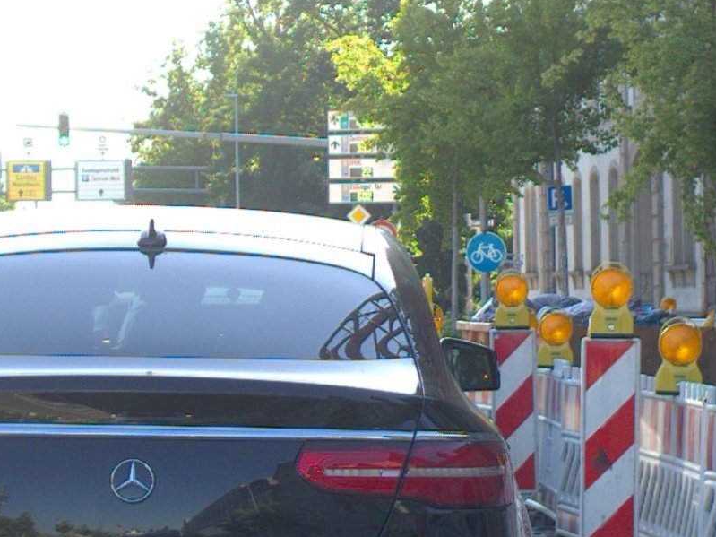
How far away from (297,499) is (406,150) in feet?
175

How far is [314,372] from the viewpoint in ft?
23.8

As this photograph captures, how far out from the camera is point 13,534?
23.0 feet

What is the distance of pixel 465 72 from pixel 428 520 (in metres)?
46.7

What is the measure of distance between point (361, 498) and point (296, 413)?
9.6 inches

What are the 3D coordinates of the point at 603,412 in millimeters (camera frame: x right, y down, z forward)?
(1398, 815, 17491)

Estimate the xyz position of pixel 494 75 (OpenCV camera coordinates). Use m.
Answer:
(1.95, -2.73, 44.01)

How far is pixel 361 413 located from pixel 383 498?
0.20 metres

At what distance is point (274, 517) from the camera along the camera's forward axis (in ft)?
22.8

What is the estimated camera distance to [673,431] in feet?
50.7

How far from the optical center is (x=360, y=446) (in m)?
7.08

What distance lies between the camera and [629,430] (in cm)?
1534

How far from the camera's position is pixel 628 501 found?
50.3 feet

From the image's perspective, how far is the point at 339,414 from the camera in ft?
23.4

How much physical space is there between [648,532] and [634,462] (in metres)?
0.36

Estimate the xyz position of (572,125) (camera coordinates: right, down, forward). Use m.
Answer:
(3.04, -2.02, 43.72)

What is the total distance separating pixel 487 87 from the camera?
44.1 metres

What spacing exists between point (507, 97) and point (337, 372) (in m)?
36.7
